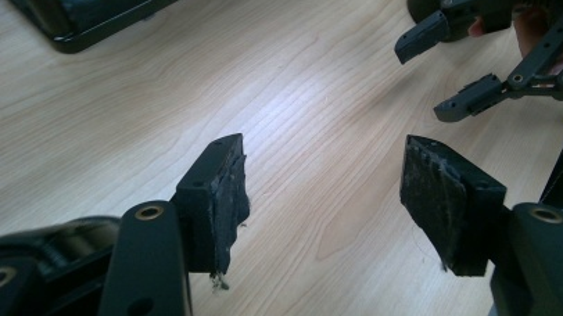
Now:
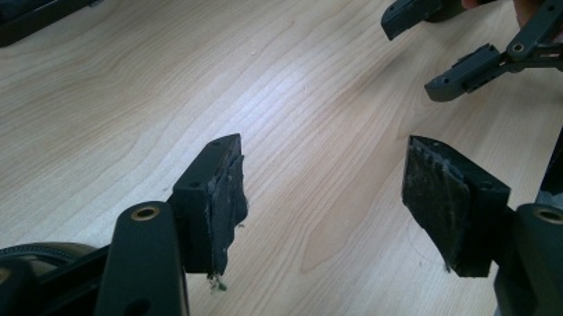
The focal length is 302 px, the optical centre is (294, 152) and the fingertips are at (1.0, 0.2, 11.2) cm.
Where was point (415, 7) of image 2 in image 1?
[426, 36]
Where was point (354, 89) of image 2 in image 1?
[369, 100]
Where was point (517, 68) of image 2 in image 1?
[517, 95]
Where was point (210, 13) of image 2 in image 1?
[244, 28]
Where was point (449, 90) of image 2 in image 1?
[456, 113]
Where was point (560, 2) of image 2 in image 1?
[555, 39]
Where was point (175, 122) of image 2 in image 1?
[212, 123]
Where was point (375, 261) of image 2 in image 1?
[382, 254]
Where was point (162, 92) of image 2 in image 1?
[203, 96]
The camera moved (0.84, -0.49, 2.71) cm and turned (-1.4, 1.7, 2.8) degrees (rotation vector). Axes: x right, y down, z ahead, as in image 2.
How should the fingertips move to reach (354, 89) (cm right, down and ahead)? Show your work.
Match in image 1: (369, 100)
Lens distortion: small
Corrected for the turn = (369, 100) rotated by (1.4, -1.7, -2.8) degrees = (357, 89)
Disparity in x = 357 − 354 = 3 px, too small to triangulate
Depth ≈ 24.5 cm
Right of the camera = (x − centre x) × depth / focal length = (354 − 294) × 24.5 / 302 = 4.9 cm
Down from the camera = (y − centre y) × depth / focal length = (89 − 152) × 24.5 / 302 = -5.1 cm
Offset = (right, down, depth) − fingertips = (4.9, -5.1, 24.5) − (1.0, 0.2, 11.2) = (3.9, -5.3, 13.3) cm
Between the fingers? no
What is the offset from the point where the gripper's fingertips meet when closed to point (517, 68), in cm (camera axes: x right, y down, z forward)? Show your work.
Match in image 1: (517, 95)
Lens distortion: small
Corrected for the turn = (517, 95) rotated by (1.4, -1.7, -2.8) degrees = (501, 78)
Disparity in x = 501 − 517 = -16 px
Pixels from centre = 501 − 294 = 207 px
Depth = (focal length × move right − pixels from centre × move ahead) / disparity = (302 × 0.84 − 207 × 2.71) / (-16) = (253.68 − 560.97) / (-16) = -307.29 / (-16) = 19.2 cm
Right of the camera ≈ 14.4 cm
Down from the camera ≈ -5.4 cm
Offset = (right, down, depth) − fingertips = (14.4, -5.4, 19.2) − (1.0, 0.2, 11.2) = (13.4, -5.6, 8.0) cm
Between the fingers? no
